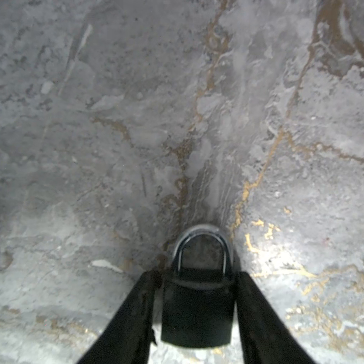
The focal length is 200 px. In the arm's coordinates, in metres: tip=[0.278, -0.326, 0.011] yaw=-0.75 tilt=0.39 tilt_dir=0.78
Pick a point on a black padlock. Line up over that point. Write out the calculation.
Black padlock: pixel (197, 310)
Going straight down, the gripper lands at: (194, 288)
Offset right in the image ≈ 0.001 m
Offset up in the image ≈ -0.004 m
Image right, in the arm's axes = (cos(yaw), sin(yaw)) = (cos(-0.75), sin(-0.75)) = (0.732, -0.682)
Image up, in the arm's axes = (-sin(yaw), cos(yaw)) = (0.682, 0.732)
Move = offset right · image right + offset up · image up = 0.001 · (0.732, -0.682) + (-0.004) · (0.682, 0.732) = (-0.002, -0.004) m
New position = tip + move = (0.278, -0.326) + (-0.002, -0.004) = (0.276, -0.330) m
Distance to move = √((-0.002)² + (-0.004)²) = 0.004 m
Lined up to begin with (within 0.02 m)? 0.004 < 0.02, so yes
